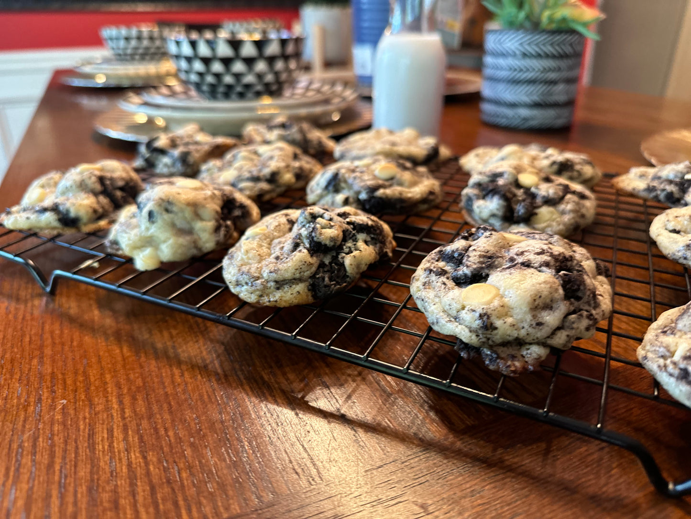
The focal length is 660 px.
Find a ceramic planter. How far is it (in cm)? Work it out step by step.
Pixel: (530, 77)
Endpoints: (494, 123), (567, 32)
Apparent span = sqrt((567 - 494)**2 + (123 - 32)**2) = 117 px
Actual span ~ 13.4 cm
Depth = focal length * actual span / apparent span = 660 * 13.4 / 117 = 75.6 cm
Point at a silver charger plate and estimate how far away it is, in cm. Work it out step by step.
Pixel: (154, 126)
Endpoints: (94, 126), (369, 119)
Apparent span = sqrt((369 - 94)**2 + (126 - 119)**2) = 275 px
Actual span ~ 32.0 cm
Depth = focal length * actual span / apparent span = 660 * 32.0 / 275 = 76.8 cm
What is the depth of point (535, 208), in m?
0.500
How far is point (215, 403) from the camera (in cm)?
39.6
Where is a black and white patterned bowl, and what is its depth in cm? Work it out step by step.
Pixel: (235, 62)
Endpoints: (170, 57), (301, 64)
Apparent span = sqrt((301 - 170)**2 + (64 - 57)**2) = 131 px
Actual span ~ 14.6 cm
Depth = focal length * actual span / apparent span = 660 * 14.6 / 131 = 73.6 cm
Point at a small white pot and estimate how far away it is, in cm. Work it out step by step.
Pixel: (331, 29)
Endpoints: (313, 4), (345, 62)
Apparent span = sqrt((345 - 313)**2 + (62 - 4)**2) = 66 px
Actual span ~ 13.7 cm
Depth = focal length * actual span / apparent span = 660 * 13.7 / 66 = 137.0 cm
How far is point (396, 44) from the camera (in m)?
0.697
